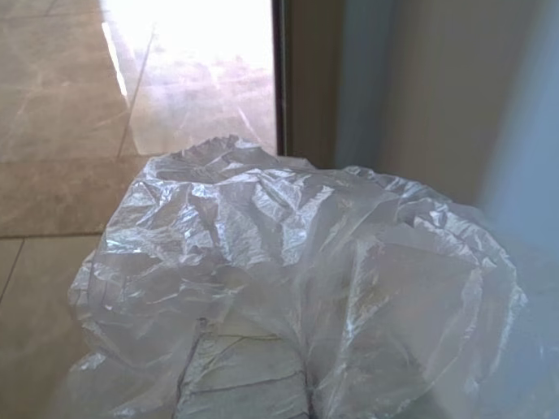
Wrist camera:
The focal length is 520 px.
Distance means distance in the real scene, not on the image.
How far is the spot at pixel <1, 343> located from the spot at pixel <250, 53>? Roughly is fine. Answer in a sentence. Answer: The distance separating the spot at pixel <1, 343> and the spot at pixel <250, 53> is roughly 105 centimeters.
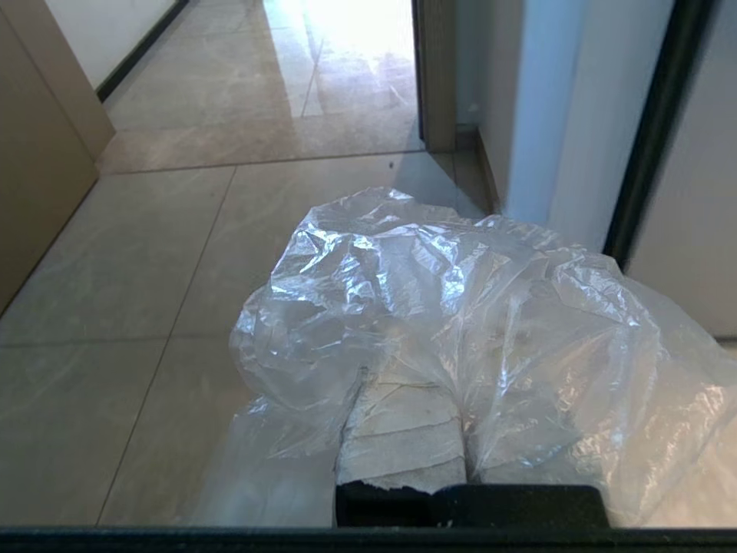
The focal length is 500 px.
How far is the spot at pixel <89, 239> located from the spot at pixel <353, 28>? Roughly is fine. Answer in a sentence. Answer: The distance separating the spot at pixel <89, 239> and the spot at pixel <353, 28> is roughly 140 centimeters.
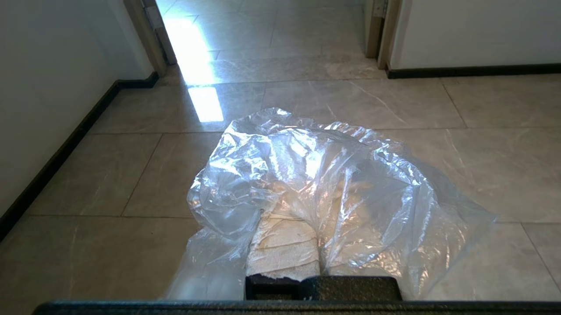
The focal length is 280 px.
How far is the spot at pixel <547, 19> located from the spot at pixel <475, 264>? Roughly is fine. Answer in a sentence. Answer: The distance separating the spot at pixel <547, 19> and the spot at pixel <475, 264> is roughly 108 centimeters.
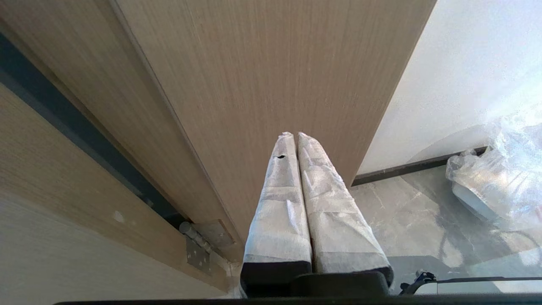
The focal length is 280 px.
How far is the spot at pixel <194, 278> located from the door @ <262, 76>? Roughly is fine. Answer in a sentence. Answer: The distance separating the spot at pixel <194, 278> and the door @ <262, 76> is roughly 37 centimeters.
